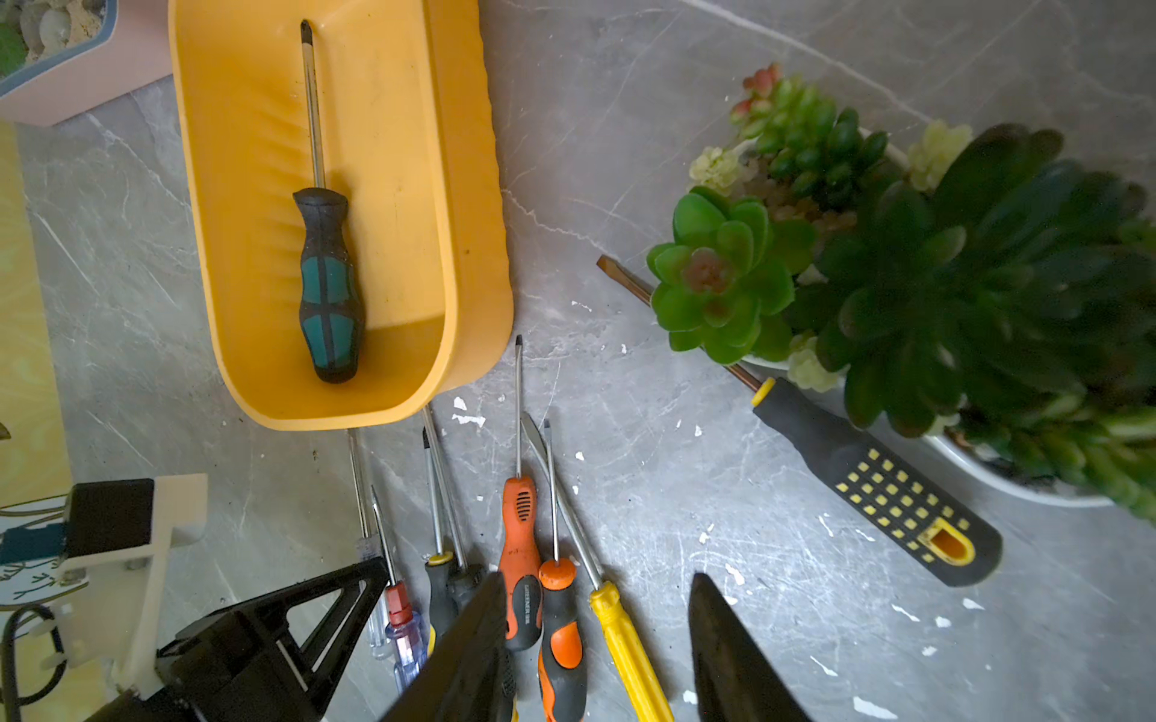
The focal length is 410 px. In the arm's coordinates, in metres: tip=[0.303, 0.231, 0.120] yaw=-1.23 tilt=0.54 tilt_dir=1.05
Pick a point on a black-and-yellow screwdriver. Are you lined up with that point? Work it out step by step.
Black-and-yellow screwdriver: pixel (875, 488)
Spot straight below the gripper: (669, 454)
Offset right in the image ≈ 0.081 m
Offset up in the image ≈ 0.004 m
Image right, in the arm's axes = (cos(yaw), sin(yaw)) = (cos(-1.23), sin(-1.23)) = (0.334, -0.942)
Image up, in the arm's axes = (-sin(yaw), cos(yaw)) = (0.942, 0.334)
Move = offset right × image right + offset up × image up = 0.081 × (0.334, -0.942) + 0.004 × (0.942, 0.334) = (0.031, -0.075) m
Goal = tip + move = (0.303, 0.231) + (0.031, -0.075) = (0.334, 0.156) m
Distance to move = √(0.031² + (-0.075)²) = 0.081 m
Lined up (within 0.02 m)? 0.081 ≥ 0.02, so no
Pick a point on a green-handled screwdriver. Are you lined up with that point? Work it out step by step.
Green-handled screwdriver: pixel (328, 281)
Spot straight below the gripper: (669, 454)
Offset right in the image ≈ -0.201 m
Offset up in the image ≈ 0.084 m
Image right, in the arm's axes = (cos(yaw), sin(yaw)) = (cos(-1.23), sin(-1.23)) = (0.334, -0.942)
Image up, in the arm's axes = (-sin(yaw), cos(yaw)) = (0.942, 0.334)
Move = offset right × image right + offset up × image up = -0.201 × (0.334, -0.942) + 0.084 × (0.942, 0.334) = (0.012, 0.217) m
Goal = tip + move = (0.303, 0.231) + (0.012, 0.217) = (0.315, 0.448) m
Distance to move = √(0.012² + 0.217²) = 0.217 m
Lined up (within 0.02 m)? 0.217 ≥ 0.02, so no
